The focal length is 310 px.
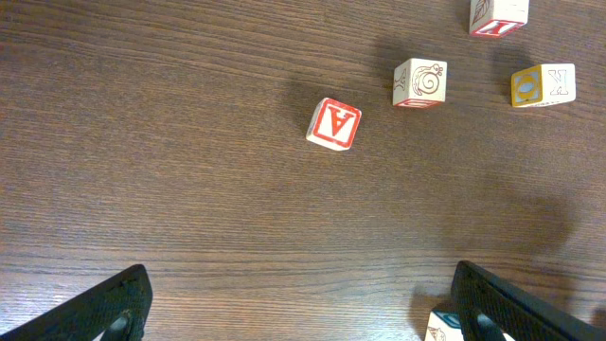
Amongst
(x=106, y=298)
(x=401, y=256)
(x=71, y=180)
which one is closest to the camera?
(x=106, y=298)

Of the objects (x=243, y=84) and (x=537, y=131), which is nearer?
(x=243, y=84)

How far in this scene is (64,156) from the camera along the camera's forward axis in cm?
22.8

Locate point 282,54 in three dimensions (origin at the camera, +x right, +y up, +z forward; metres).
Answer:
(-0.017, 0.095, 0.250)

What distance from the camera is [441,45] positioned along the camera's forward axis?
0.269 m

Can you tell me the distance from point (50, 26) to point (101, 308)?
0.252m

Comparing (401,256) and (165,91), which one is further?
(401,256)

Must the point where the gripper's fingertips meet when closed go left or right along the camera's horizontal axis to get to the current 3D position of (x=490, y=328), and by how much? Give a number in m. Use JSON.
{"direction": "right", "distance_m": 0.048}

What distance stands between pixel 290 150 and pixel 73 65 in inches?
6.90

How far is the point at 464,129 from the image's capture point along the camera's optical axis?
0.272 m

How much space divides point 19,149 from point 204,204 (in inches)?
5.48

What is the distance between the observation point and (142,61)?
23.5 cm

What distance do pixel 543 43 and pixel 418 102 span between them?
15.3cm

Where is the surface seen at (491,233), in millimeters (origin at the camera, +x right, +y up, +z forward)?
(171, -56, 276)

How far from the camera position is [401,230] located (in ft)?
0.867

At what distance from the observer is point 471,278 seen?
0.279ft

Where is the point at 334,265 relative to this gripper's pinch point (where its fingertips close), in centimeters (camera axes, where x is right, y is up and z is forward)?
(2.7, -4.5, 16.1)

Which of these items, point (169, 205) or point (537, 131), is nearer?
point (169, 205)

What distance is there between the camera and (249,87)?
0.247m

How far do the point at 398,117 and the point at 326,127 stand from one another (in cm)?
7.8

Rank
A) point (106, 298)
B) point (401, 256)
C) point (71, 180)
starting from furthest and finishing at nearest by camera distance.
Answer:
point (401, 256) → point (71, 180) → point (106, 298)

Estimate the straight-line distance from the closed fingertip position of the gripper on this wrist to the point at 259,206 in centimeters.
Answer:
15.6

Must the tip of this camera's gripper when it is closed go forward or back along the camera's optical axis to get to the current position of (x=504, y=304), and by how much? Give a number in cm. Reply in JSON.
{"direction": "back", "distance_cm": 2.4}

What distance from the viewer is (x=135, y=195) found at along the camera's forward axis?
0.235 m

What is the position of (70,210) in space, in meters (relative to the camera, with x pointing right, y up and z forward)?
(-0.175, -0.030, 0.229)

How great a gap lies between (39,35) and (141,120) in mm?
95

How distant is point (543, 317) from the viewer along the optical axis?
6.4cm
